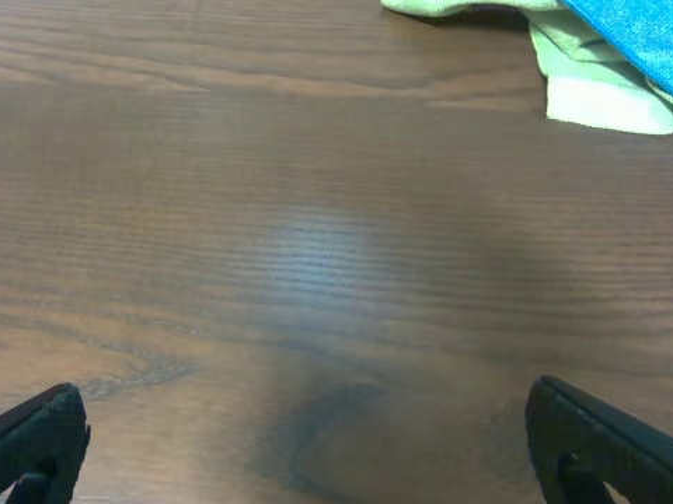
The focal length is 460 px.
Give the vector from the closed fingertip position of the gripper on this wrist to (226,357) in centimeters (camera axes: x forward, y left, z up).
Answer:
(9.9, 3.9, -1.1)

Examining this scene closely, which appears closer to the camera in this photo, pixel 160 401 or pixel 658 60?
pixel 160 401

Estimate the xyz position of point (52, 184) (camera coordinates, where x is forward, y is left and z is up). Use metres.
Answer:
(0.237, 0.157, 0.038)

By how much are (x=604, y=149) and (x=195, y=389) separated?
0.854ft

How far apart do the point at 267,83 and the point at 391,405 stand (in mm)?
211

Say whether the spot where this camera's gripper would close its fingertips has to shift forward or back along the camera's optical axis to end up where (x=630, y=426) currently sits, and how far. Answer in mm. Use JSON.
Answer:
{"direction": "back", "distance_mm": 19}

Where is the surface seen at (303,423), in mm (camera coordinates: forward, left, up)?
(183, 14, -69)

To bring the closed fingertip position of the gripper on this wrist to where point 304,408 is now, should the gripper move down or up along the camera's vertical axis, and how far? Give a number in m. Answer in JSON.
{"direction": "down", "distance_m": 0.029}

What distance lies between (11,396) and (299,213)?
153 mm

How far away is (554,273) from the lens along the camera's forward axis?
22.9cm

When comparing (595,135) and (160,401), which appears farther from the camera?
(595,135)

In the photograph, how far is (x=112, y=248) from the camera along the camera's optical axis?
21.8 cm

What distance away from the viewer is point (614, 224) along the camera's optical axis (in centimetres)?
24.7

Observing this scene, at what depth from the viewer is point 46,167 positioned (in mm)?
243

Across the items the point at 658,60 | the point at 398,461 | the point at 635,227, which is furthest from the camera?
the point at 658,60

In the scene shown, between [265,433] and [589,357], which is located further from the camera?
[589,357]

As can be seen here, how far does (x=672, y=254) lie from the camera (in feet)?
0.786

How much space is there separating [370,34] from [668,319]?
0.814ft

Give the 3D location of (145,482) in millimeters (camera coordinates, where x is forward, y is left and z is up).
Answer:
(166, 73, -88)

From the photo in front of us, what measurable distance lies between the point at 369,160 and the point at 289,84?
3.15 inches

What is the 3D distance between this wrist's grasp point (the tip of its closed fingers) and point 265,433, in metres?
0.095

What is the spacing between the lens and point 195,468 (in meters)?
0.170

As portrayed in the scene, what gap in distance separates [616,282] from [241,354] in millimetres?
180

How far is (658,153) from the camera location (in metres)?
0.277

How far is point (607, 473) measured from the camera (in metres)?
0.075

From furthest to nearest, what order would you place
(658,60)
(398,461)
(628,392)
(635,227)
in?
(658,60), (635,227), (628,392), (398,461)

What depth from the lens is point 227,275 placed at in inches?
8.47
